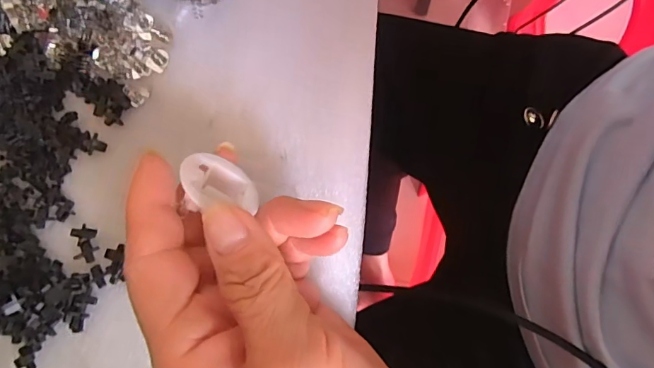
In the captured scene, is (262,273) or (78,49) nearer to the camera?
(262,273)

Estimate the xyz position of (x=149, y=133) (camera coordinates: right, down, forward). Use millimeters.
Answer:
(-87, -25, 215)

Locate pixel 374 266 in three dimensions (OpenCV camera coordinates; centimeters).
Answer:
(7.5, 13.1, 72.7)

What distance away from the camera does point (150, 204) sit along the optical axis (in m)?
0.162

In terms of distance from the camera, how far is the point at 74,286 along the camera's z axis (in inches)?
7.76

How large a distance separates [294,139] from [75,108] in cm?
11.2

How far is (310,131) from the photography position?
21.3cm

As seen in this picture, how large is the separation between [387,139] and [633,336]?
0.976 feet

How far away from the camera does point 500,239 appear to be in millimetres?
445

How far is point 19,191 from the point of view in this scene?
211mm

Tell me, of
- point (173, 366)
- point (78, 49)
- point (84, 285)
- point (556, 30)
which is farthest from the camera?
point (556, 30)

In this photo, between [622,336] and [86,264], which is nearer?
[86,264]

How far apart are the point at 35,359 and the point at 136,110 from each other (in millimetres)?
119

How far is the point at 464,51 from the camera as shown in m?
0.455

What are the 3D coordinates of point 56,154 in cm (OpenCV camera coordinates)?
(-13.2, -1.4, 21.4)

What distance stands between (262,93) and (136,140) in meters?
0.065

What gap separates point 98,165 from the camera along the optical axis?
8.36 inches

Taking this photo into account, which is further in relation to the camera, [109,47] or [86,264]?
[109,47]

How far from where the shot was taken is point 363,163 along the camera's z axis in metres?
0.211

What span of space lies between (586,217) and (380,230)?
1.461 ft

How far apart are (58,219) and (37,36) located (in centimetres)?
9.6

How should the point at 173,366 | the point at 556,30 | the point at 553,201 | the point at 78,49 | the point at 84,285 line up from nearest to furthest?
the point at 173,366 → the point at 84,285 → the point at 78,49 → the point at 553,201 → the point at 556,30

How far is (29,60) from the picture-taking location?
220 millimetres
